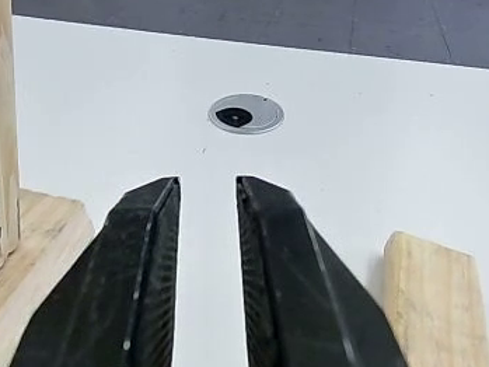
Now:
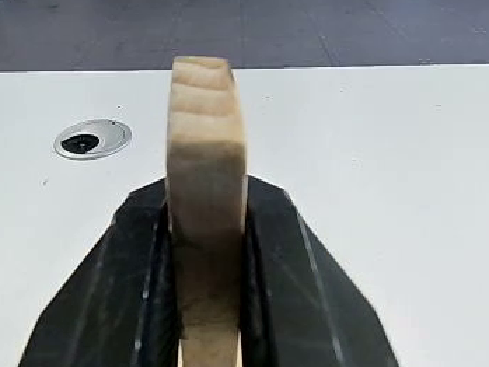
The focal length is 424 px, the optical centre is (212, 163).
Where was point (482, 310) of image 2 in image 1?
out of view
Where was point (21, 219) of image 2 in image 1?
[187, 184]
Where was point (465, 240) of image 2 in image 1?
out of view
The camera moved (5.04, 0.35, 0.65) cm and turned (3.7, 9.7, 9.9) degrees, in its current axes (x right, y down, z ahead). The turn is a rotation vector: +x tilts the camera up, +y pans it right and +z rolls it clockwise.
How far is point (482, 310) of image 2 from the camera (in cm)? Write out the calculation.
Same point in image 1: out of view, so can't triangulate
Estimated depth ≈ 17.4 cm
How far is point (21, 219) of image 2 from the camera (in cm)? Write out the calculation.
Same point in image 1: (187, 184)
Lens distortion: small
Corrected for the turn = (187, 184) rotated by (-3.7, -9.7, -9.9) degrees = (120, 223)
Shift in x = 120 − 21 = 99 px
Pixels from centre = 120 − 212 = -92 px
Depth = (focal length × move right − pixels from centre × move ahead) / shift = (424 × 5.04 − (-92) × 0.65) / 99 = (2136.96 − (-59.8)) / 99 = 2196.76 / 99 = 22.2 cm
